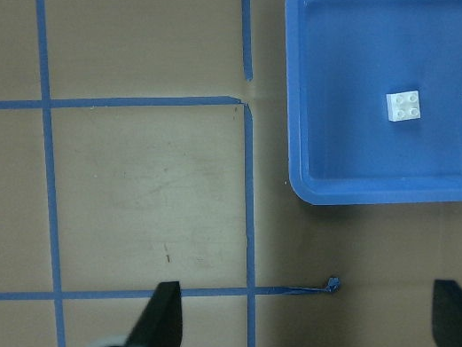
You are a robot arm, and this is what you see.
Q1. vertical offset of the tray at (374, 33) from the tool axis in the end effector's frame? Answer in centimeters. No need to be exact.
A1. up 14

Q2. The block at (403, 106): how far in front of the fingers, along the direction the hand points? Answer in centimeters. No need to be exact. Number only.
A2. 33

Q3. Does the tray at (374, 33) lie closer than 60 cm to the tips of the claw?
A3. yep

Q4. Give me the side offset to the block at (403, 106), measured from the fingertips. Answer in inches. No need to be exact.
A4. right 5

